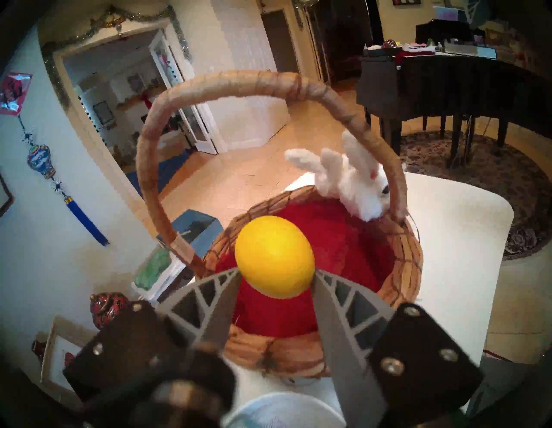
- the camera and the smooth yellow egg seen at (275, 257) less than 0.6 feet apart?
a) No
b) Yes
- b) Yes
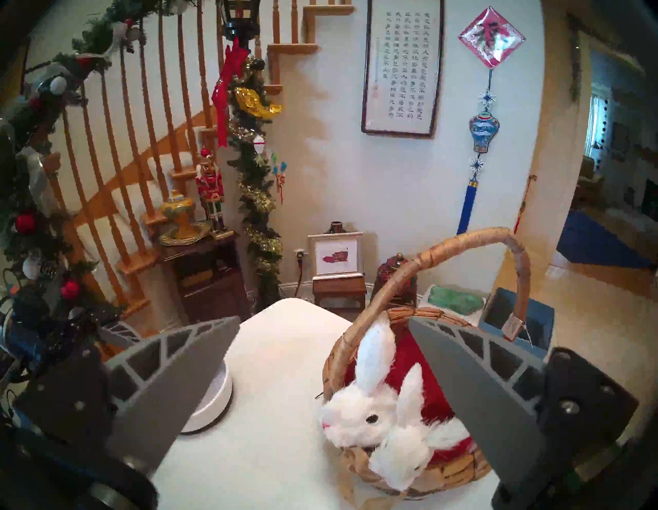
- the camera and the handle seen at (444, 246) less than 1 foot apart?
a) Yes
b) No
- a) Yes
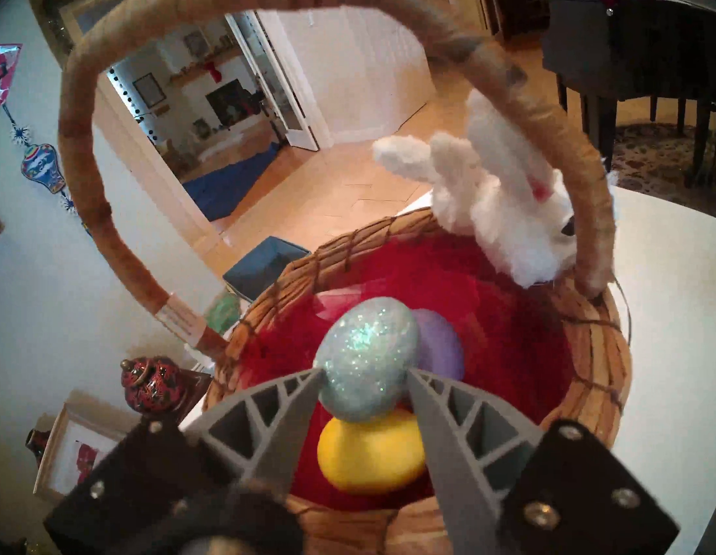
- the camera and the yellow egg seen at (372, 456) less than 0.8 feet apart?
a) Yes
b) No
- a) Yes
